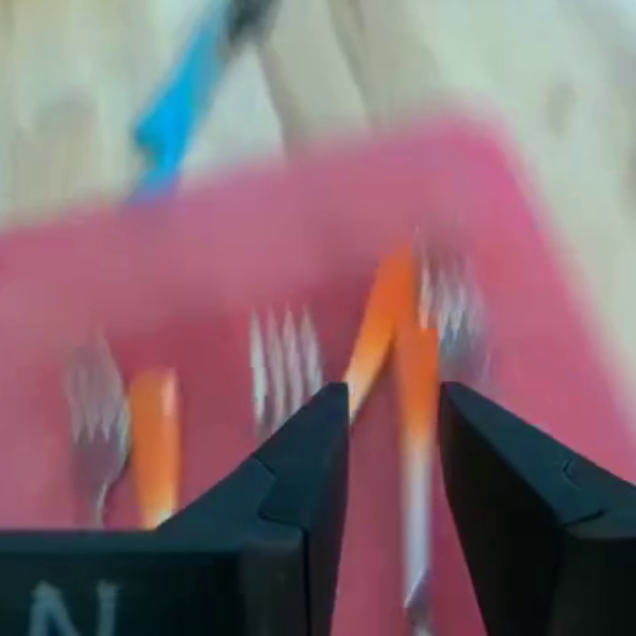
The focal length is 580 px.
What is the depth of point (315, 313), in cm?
22.7
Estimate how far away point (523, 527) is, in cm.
7.1
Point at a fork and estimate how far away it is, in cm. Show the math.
Position in the image: (94, 382)
Endpoints: (71, 434), (128, 427)
Apparent size = sqrt((128 - 71)**2 + (434 - 427)**2) = 57 px
Physical size ~ 2.3 cm
Depth = focal length * physical size / apparent size = 580 * 2.3 / 57 = 23.4 cm
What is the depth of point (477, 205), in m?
0.24
